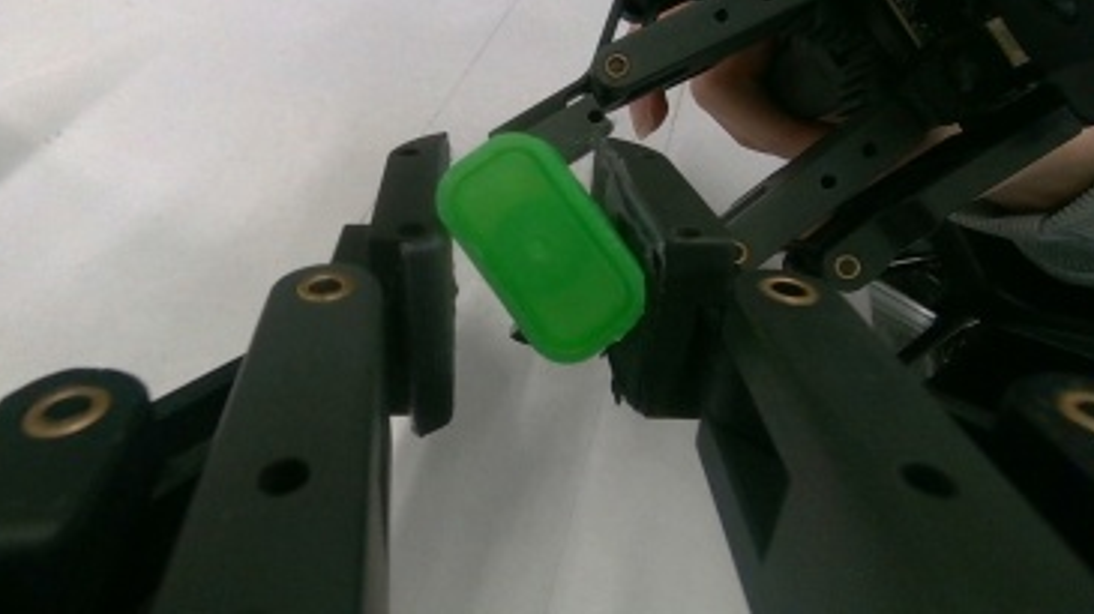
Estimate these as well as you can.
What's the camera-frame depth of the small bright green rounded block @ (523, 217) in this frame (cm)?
about 8.6 cm
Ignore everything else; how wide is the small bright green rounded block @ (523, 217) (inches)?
about 0.7 in
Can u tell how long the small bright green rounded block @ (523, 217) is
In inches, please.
about 1.2 in
